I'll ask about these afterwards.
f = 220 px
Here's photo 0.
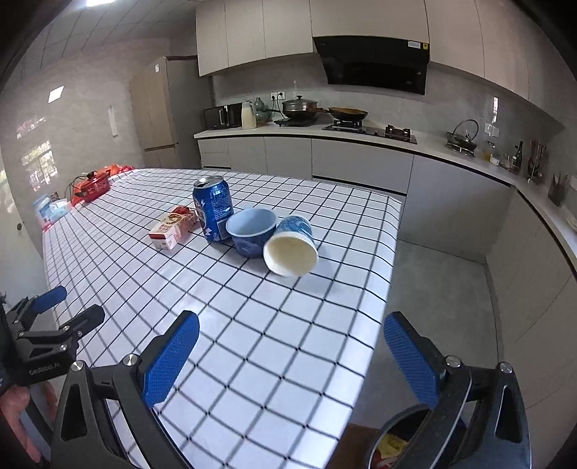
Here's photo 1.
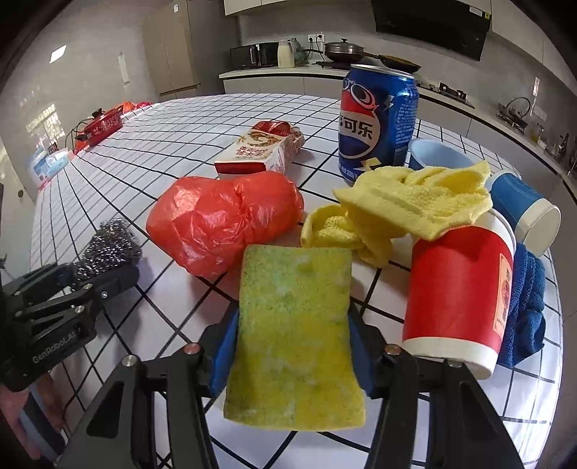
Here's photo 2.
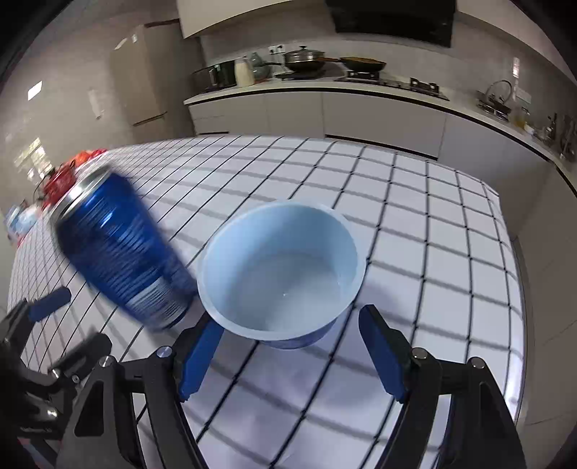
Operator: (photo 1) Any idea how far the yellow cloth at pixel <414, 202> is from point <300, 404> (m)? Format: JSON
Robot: {"value_m": 0.1}
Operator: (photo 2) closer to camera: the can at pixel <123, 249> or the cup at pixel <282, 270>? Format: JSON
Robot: {"value": "can"}
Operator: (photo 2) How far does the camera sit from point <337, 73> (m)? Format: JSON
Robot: {"value_m": 1.3}
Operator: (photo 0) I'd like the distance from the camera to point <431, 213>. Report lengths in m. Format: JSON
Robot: {"value_m": 1.4}
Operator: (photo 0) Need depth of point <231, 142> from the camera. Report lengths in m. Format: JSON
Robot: {"value_m": 1.9}
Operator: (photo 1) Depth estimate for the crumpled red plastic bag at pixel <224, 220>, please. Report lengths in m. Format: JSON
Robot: {"value_m": 0.1}
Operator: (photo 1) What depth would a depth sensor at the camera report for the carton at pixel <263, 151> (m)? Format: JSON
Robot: {"value_m": 0.2}
